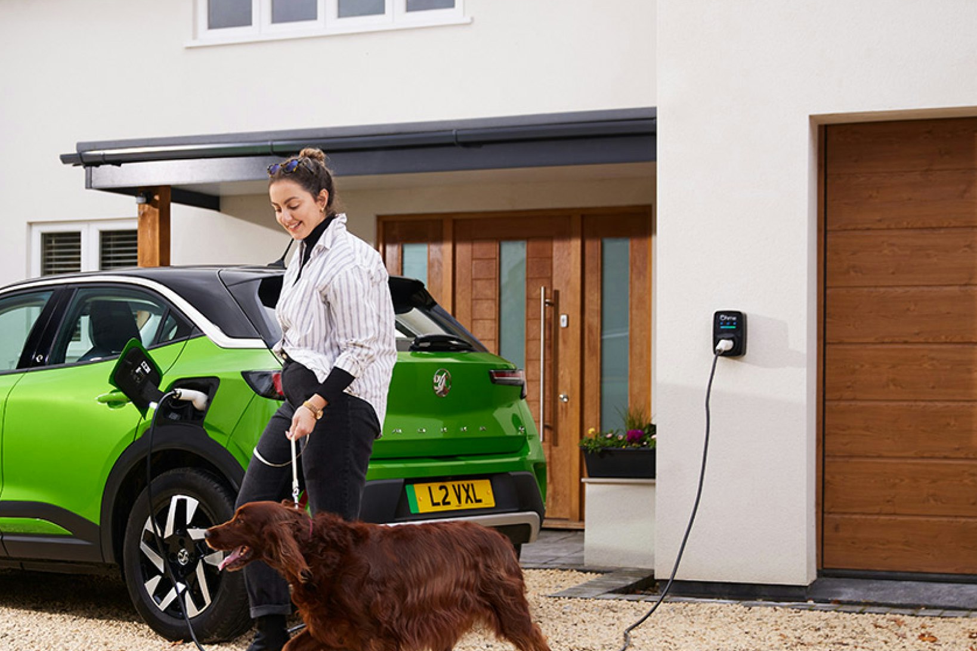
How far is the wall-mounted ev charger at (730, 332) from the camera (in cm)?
767.2
